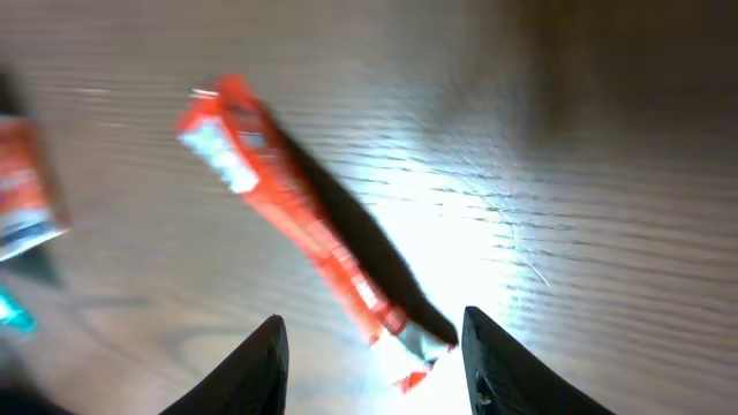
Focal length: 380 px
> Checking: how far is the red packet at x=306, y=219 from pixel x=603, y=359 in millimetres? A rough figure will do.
127 mm
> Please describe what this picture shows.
A blurred view from a gripper with two black fingers shows a slender red and white item on a shiny brown wooden surface, with another red and white item and a small teal object partly visible at the left.
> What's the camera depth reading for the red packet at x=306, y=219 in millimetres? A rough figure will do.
147 mm
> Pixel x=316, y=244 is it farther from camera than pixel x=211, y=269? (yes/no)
no
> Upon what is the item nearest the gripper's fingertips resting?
It is resting on a glossy wooden surface.
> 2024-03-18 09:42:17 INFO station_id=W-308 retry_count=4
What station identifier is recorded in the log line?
W-308
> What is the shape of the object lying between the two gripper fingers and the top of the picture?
It is long, narrow and strip-like.
